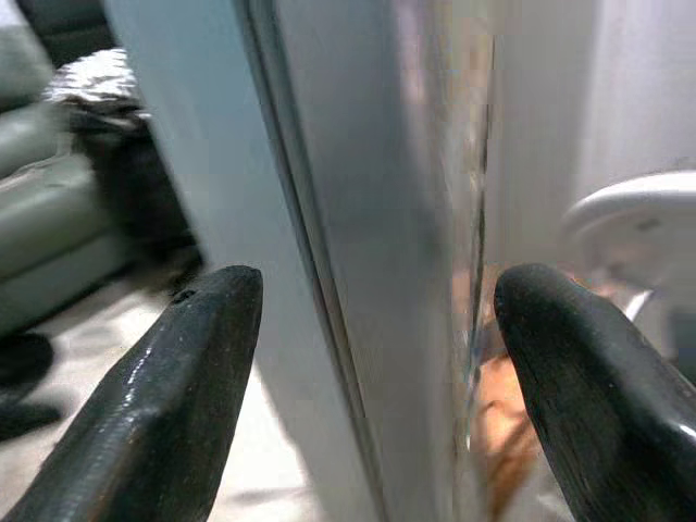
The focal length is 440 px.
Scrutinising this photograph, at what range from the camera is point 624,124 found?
81.0 centimetres

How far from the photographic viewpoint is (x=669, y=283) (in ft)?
1.136

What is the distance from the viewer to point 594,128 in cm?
82.8

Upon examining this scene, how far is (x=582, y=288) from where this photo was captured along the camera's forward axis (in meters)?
0.079

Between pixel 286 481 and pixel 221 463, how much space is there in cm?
89.6

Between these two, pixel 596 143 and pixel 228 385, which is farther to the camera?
pixel 596 143

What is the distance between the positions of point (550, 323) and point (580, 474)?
24 mm

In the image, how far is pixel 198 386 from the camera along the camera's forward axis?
0.208ft

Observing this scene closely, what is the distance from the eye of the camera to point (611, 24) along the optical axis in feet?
2.467

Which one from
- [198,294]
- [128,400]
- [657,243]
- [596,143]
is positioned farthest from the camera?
[596,143]

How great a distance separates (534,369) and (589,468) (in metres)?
0.019

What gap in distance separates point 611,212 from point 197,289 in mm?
328

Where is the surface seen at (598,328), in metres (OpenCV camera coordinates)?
(0.038, 0.011, 0.066)

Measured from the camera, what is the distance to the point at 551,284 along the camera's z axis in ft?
0.273

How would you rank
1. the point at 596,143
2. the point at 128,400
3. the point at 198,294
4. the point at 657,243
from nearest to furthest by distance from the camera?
the point at 128,400, the point at 198,294, the point at 657,243, the point at 596,143

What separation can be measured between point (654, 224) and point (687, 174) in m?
0.044

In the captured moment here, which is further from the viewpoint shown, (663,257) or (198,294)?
(663,257)

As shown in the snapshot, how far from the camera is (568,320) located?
7.2cm

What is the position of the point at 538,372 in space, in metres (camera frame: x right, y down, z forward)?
(0.035, 0.021, 0.079)

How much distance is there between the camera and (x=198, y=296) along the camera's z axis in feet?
0.247

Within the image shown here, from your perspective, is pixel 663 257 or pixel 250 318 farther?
pixel 663 257

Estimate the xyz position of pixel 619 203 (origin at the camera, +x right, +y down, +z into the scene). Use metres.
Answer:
(0.192, -0.037, 0.305)

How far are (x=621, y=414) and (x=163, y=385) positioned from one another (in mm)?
62
